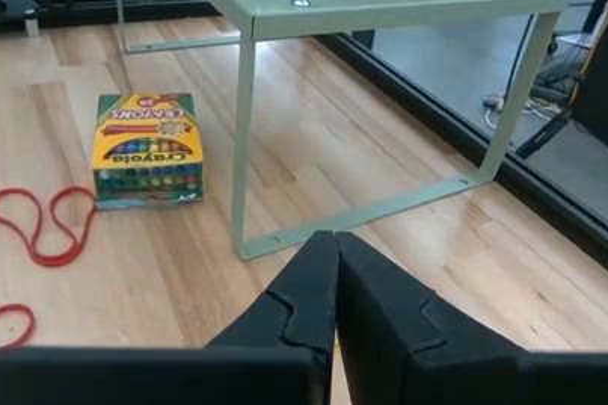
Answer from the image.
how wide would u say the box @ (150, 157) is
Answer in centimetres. 7.1 centimetres
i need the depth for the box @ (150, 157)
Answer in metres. 0.332 metres
